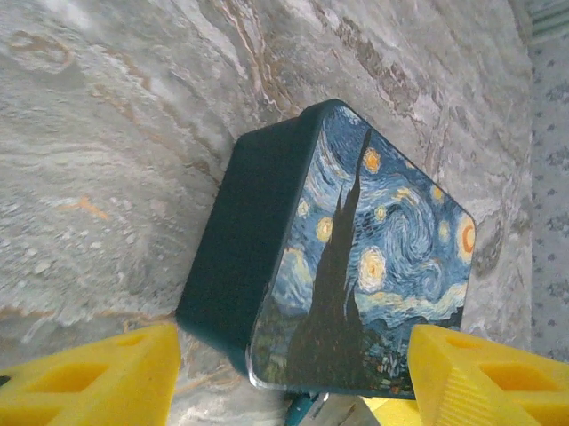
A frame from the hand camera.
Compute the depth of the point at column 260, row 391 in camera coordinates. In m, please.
0.223 m.
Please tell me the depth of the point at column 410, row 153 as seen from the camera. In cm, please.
33.8 cm.
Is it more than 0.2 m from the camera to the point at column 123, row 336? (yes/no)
No.
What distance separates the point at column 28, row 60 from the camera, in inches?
5.8 in.
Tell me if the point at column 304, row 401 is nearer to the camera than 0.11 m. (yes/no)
No.
